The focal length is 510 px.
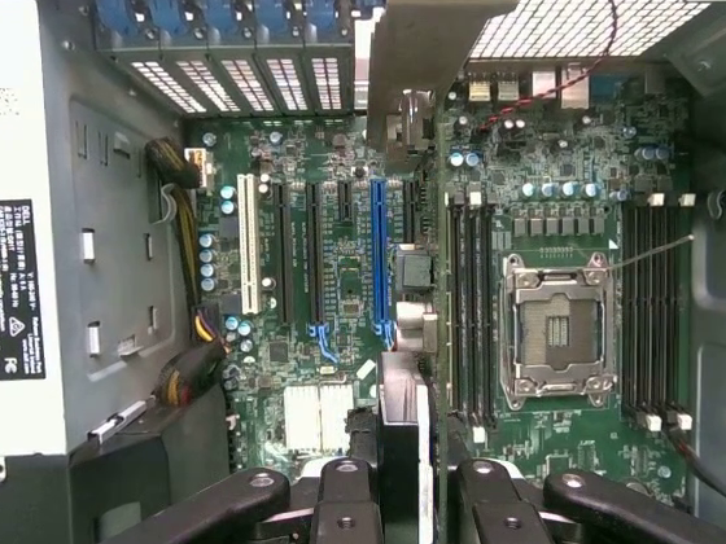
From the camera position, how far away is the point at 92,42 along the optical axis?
0.710 ft

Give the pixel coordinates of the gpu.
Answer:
(405, 417)

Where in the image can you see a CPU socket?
[559, 327]

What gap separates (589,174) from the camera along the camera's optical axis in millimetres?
329

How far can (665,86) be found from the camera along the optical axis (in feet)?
0.995

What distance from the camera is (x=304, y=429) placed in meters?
0.326

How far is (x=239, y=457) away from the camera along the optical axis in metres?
0.331

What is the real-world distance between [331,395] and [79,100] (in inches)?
8.37

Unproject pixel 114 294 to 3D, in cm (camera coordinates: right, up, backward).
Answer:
(-11.1, -1.0, -23.0)

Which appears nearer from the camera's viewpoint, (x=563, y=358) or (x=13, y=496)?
(x=13, y=496)

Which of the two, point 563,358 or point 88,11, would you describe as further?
point 563,358

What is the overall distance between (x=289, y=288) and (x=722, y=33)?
0.266 m

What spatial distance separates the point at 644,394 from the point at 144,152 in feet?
1.111

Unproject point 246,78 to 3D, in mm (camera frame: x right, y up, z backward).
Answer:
(-58, 97, -256)

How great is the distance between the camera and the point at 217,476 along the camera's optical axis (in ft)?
0.947

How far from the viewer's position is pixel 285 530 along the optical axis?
0.096m

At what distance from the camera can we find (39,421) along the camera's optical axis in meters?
0.185
